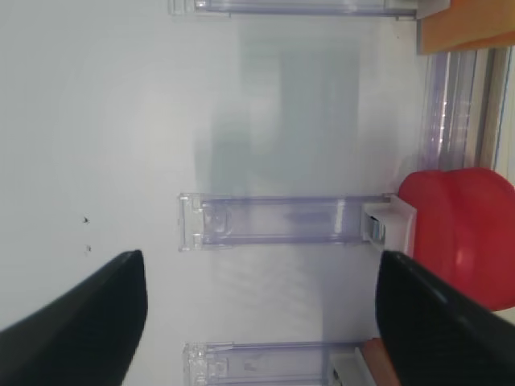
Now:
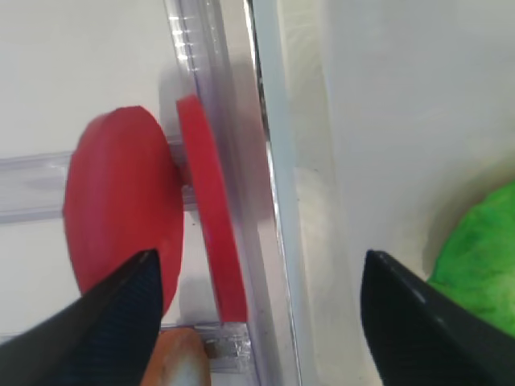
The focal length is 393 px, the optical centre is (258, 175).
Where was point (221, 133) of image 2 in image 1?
hidden
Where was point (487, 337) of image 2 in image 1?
on the gripper
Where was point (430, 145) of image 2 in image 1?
out of view
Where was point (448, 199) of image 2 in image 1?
out of view
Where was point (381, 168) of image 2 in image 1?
out of view
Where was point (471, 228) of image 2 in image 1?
out of view
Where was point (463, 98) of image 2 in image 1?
out of view
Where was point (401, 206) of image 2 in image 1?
out of view
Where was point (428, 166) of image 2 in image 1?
out of view
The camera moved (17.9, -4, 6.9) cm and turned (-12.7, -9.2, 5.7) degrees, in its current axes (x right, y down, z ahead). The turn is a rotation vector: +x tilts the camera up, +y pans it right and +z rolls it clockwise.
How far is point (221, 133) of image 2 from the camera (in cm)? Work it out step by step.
Match in image 1: hidden, so can't triangulate
Estimated depth ≈ 18.1 cm
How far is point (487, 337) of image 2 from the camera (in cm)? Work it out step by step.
Match in image 1: it moves with the camera, so can't triangulate
Estimated depth ≈ 7.2 cm
